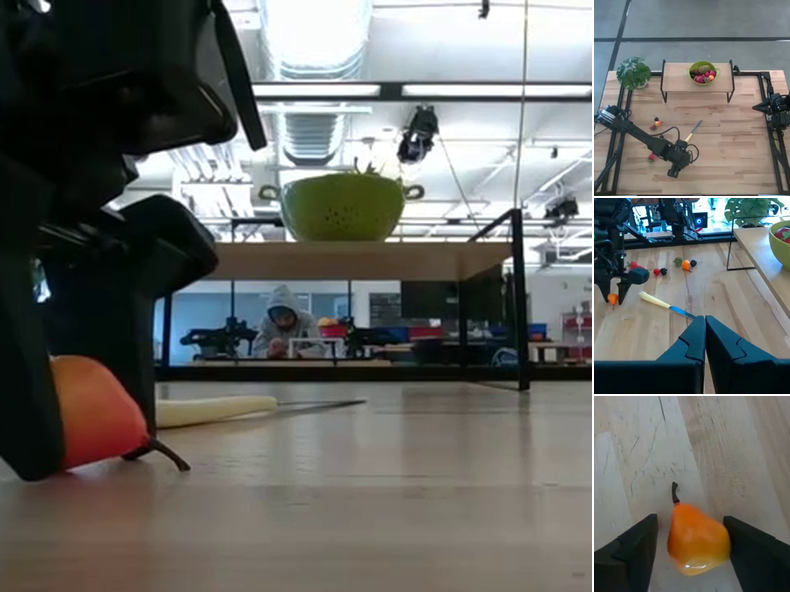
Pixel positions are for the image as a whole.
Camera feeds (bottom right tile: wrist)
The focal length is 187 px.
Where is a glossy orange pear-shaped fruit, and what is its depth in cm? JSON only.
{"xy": [696, 537], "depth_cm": 8.5}
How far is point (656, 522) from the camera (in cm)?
10.3
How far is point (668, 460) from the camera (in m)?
0.114
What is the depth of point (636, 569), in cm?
6.9
